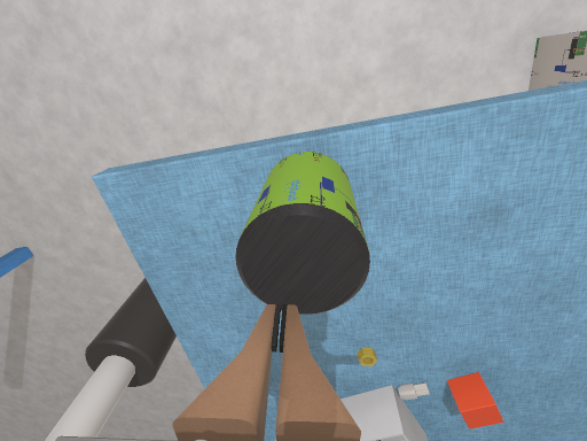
From the camera's point of view, is the plug near (413, 391) more than 800 millimeters away?
Nope.
Identify whichever of the can near (304, 237) and point (509, 373) lies farther from the camera. Reply in plain English.
Point (509, 373), I'd say.
Camera-to-block near (475, 401) range in mm? Reply in plain English.
320 millimeters, roughly.
Depth check: is point (389, 233) in front of point (181, 303) from the camera's point of view?
Yep.
